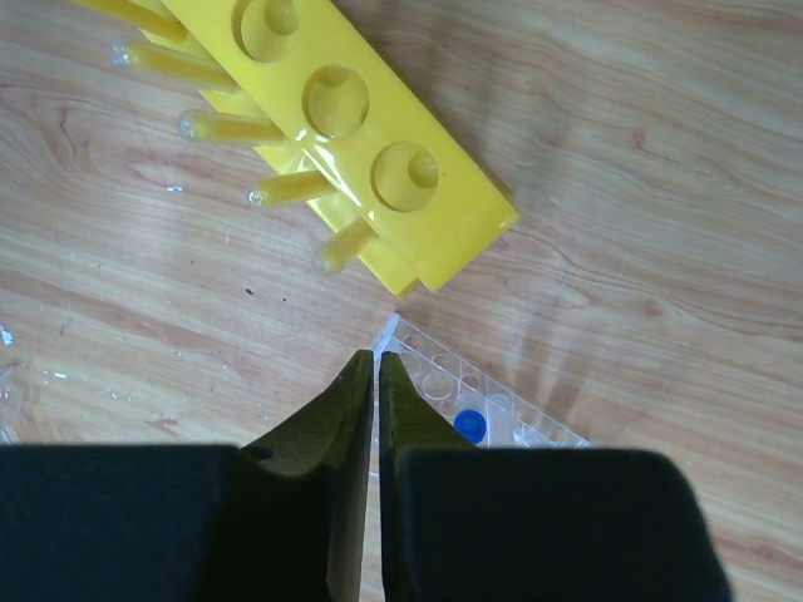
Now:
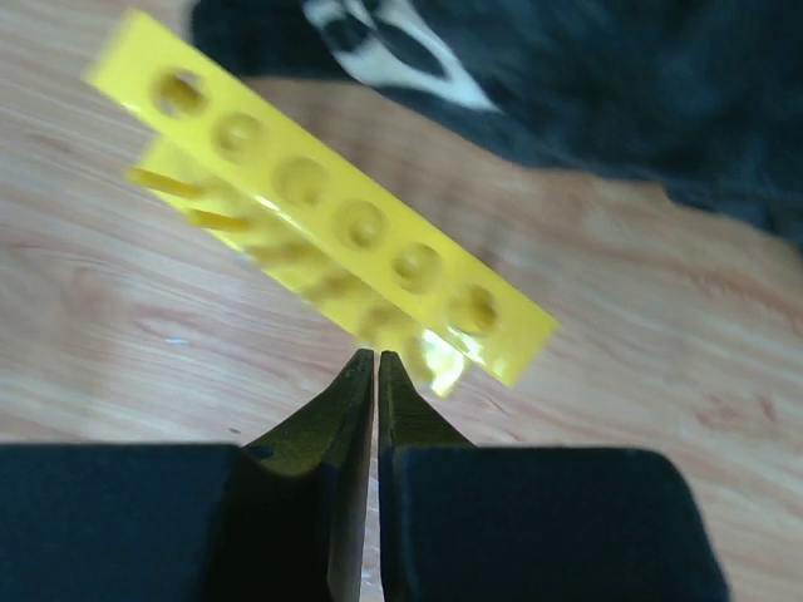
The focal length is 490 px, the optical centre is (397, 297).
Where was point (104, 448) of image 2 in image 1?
on the gripper
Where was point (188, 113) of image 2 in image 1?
out of view
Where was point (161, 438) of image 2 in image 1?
[172, 300]
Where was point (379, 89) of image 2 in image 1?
out of view
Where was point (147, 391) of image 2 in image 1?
[151, 248]
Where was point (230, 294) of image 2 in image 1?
hidden
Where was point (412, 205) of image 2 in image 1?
out of view
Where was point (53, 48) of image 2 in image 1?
out of view
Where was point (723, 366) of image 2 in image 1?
out of view
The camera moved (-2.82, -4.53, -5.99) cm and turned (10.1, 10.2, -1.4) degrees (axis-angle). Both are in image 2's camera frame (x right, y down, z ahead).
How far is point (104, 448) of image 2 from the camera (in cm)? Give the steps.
Match in image 1: it moves with the camera, so can't triangulate
Depth ≈ 3.3 cm
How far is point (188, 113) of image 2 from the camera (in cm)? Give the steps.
Match in image 1: out of view, so can't triangulate
Depth ≈ 20.9 cm
